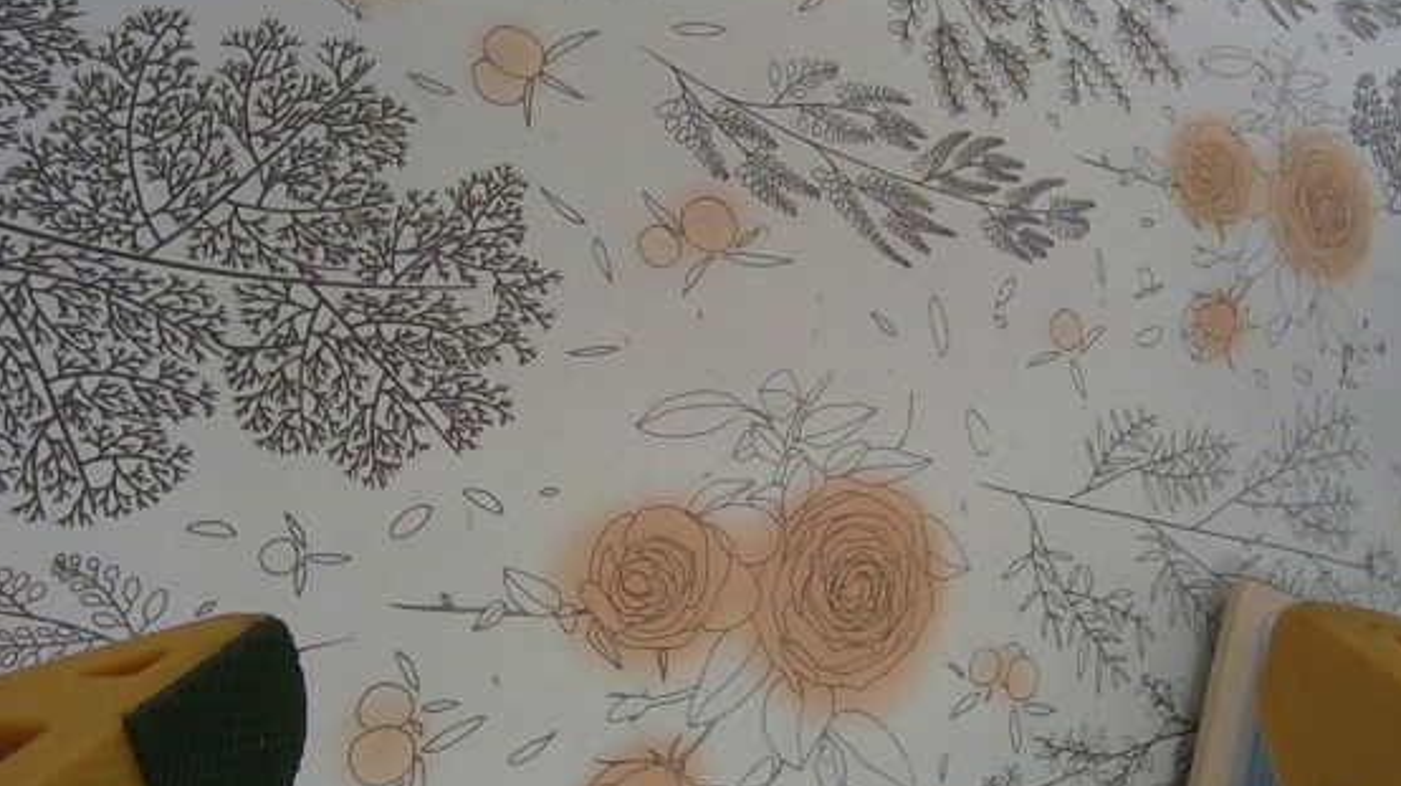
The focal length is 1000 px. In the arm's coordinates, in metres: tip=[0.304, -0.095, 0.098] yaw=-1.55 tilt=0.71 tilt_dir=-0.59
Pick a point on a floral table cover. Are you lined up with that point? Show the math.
Floral table cover: at (719, 218)
Spot straight below the gripper: (548, 545)
Offset right in the image ≈ 0.032 m
Offset up in the image ≈ 0.060 m
Image right, in the arm's axes = (cos(yaw), sin(yaw)) = (cos(-1.55), sin(-1.55)) = (0.021, -1.000)
Image up, in the arm's axes = (-sin(yaw), cos(yaw)) = (1.000, 0.021)
Move = offset right × image right + offset up × image up = 0.032 × (0.021, -1.000) + 0.060 × (1.000, 0.021) = (0.061, -0.031) m
New position = tip + move = (0.304, -0.095) + (0.061, -0.031) = (0.365, -0.126) m
Distance to move = √(0.061² + (-0.031)²) = 0.068 m
Lined up (within 0.02 m)? 0.068 ≥ 0.02, so no
